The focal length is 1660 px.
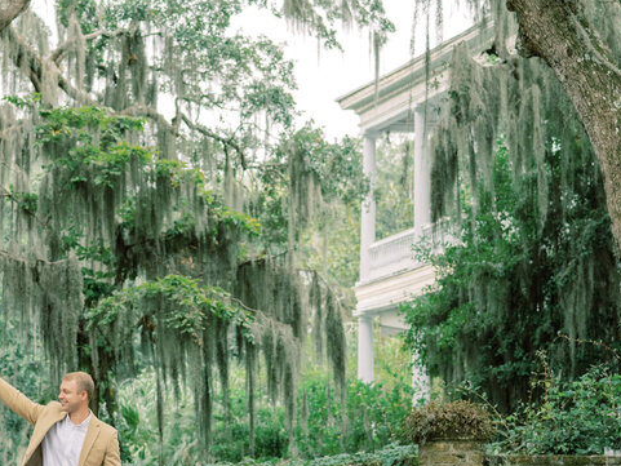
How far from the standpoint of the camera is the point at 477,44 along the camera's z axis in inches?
768

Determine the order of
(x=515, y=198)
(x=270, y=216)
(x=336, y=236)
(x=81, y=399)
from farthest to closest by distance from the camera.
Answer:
(x=336, y=236) → (x=270, y=216) → (x=515, y=198) → (x=81, y=399)

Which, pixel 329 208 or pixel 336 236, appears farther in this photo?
pixel 336 236

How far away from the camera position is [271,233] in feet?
78.3

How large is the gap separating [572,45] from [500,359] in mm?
8259

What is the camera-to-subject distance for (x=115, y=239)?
22004 mm

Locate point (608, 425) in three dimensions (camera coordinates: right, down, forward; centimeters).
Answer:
(240, 155, 1370)

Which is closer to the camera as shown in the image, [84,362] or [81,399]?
[81,399]

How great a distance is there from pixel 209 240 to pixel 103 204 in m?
1.60

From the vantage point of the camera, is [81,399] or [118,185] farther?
[118,185]

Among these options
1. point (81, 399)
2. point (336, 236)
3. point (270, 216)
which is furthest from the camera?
point (336, 236)

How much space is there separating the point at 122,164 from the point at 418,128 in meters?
8.03

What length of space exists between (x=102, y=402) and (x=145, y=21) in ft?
18.4

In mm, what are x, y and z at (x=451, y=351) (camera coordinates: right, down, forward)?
(1796, 1517, 21565)

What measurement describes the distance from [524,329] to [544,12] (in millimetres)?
7594

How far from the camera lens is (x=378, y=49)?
1708 centimetres

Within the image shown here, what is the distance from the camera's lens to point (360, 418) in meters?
23.9

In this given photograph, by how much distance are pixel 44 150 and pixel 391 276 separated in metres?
9.81

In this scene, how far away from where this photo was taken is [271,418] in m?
27.6

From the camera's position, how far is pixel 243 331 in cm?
2135

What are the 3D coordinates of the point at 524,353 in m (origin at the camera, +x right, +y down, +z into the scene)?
(2.63, 1.47, 20.75)

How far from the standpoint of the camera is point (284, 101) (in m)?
25.6

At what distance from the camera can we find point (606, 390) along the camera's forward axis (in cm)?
1401
